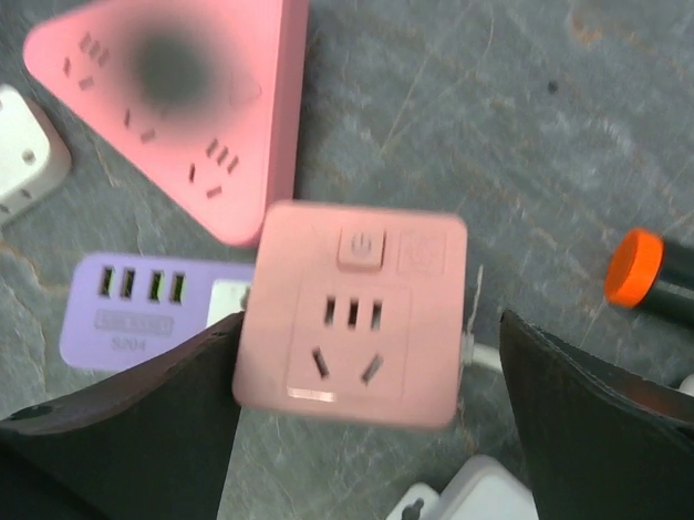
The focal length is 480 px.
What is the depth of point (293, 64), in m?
0.214
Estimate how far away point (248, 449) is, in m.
0.212
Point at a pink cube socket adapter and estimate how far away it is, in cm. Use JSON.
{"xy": [353, 314], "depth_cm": 12.9}
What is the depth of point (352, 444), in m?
0.211
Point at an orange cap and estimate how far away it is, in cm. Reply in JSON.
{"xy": [634, 264], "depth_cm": 18.9}
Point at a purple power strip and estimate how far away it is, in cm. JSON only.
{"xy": [138, 295], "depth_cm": 19.6}
